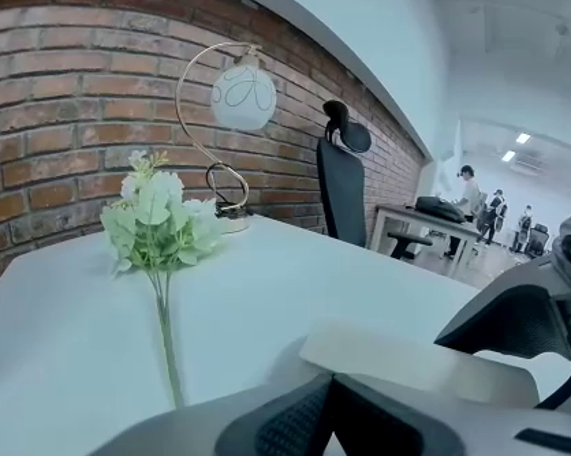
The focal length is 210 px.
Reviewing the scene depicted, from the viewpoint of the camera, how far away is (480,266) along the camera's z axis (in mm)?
2392

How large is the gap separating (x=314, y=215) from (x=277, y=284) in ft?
2.76

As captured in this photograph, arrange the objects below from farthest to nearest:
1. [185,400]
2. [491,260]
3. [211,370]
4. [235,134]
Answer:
[491,260] > [235,134] > [211,370] > [185,400]

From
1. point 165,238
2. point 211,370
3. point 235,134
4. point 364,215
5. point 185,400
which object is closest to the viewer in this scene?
point 185,400

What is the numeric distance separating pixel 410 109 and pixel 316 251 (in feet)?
5.24

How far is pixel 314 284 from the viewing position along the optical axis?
0.790 ft

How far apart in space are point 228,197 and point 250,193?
8.8 cm

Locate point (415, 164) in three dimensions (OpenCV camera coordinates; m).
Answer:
(1.563, -0.870, 2.250)

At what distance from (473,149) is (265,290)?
4859 mm

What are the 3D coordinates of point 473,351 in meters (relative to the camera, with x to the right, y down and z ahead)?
(0.142, 0.091, 0.096)

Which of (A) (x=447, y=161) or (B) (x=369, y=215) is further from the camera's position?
(A) (x=447, y=161)

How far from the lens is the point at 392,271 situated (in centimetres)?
29.6

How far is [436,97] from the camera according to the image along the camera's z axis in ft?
5.93

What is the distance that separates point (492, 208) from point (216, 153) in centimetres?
444.1

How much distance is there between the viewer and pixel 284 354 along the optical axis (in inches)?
5.25

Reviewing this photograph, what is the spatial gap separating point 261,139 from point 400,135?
1514 millimetres

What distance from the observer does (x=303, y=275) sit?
265mm

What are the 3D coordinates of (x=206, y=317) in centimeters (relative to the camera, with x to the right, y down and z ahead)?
(-7.3, 7.6, 17.3)

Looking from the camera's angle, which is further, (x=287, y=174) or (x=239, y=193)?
(x=287, y=174)

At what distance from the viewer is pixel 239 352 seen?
0.440 feet

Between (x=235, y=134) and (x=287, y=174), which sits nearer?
(x=235, y=134)

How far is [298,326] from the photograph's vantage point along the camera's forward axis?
0.16 metres

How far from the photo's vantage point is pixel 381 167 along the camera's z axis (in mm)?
1511
